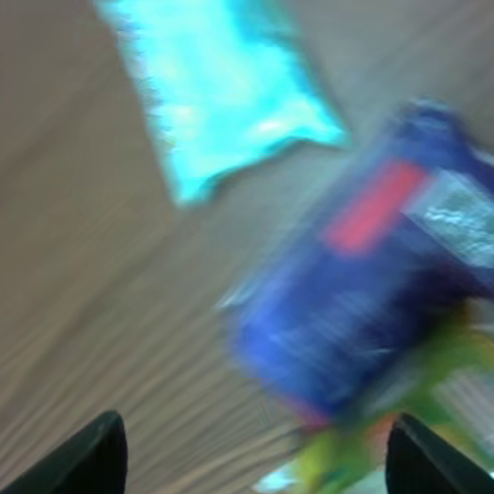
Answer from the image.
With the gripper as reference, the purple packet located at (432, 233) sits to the right.
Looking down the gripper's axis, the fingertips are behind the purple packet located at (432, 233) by 0.075 m.
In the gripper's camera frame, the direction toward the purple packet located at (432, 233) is up.
